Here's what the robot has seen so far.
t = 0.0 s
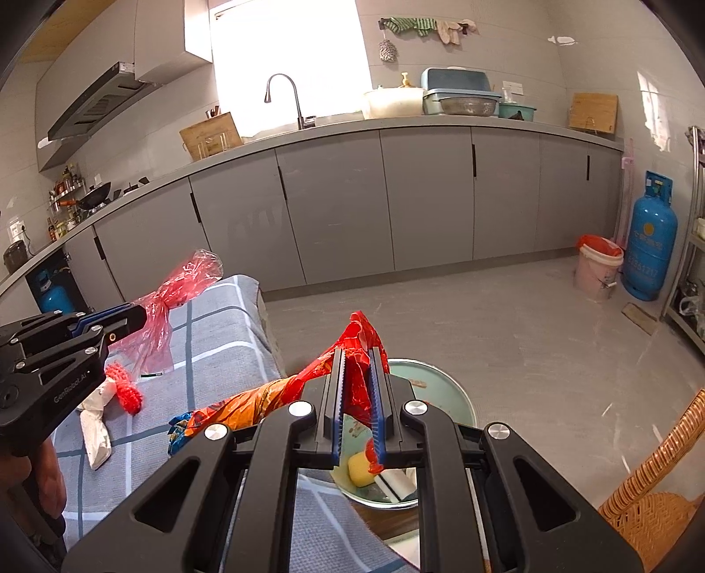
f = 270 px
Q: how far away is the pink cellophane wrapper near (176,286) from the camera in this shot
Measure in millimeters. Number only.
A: 181
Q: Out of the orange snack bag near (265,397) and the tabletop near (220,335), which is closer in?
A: orange snack bag
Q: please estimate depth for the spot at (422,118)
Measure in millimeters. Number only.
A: 906
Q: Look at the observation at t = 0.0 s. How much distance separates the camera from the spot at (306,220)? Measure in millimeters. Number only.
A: 1130
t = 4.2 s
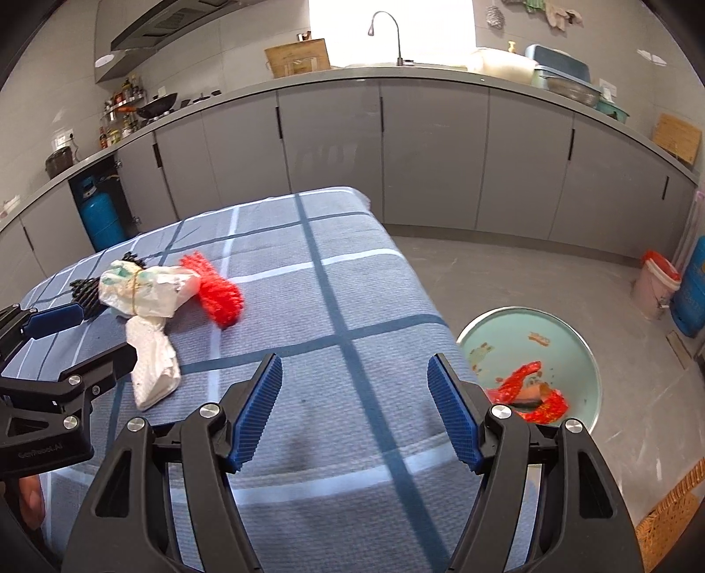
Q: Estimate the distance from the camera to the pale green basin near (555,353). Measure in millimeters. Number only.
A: 319
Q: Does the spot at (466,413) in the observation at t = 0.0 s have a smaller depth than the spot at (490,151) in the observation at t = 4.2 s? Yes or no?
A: yes
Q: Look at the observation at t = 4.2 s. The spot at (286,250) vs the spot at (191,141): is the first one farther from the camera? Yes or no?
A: no
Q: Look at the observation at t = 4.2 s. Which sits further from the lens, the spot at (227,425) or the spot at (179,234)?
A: spot at (179,234)
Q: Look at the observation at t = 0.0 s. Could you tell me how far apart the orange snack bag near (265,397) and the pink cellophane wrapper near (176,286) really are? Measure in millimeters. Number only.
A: 120
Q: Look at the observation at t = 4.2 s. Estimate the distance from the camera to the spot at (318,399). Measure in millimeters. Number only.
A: 164
